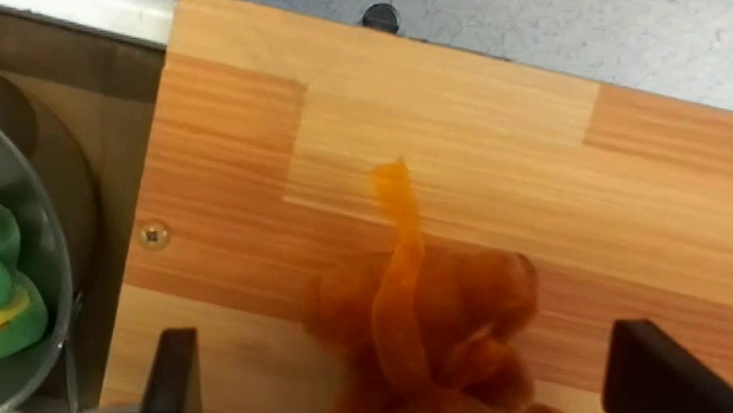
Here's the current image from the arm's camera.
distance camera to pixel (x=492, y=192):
21.1 centimeters
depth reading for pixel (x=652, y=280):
21.8 centimeters
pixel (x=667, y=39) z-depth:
75.8 centimeters
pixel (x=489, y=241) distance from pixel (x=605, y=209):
3.2 centimeters
